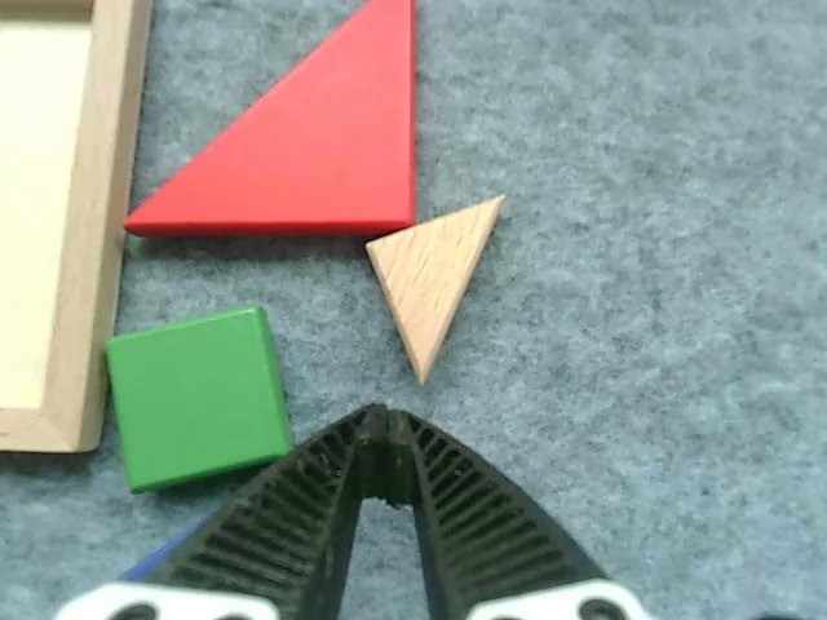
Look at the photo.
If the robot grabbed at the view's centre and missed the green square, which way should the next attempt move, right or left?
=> left
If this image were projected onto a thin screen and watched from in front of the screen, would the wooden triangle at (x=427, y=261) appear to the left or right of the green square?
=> right
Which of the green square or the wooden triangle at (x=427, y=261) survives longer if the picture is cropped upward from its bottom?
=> the wooden triangle
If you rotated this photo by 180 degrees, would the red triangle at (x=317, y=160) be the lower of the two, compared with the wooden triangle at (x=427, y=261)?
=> yes
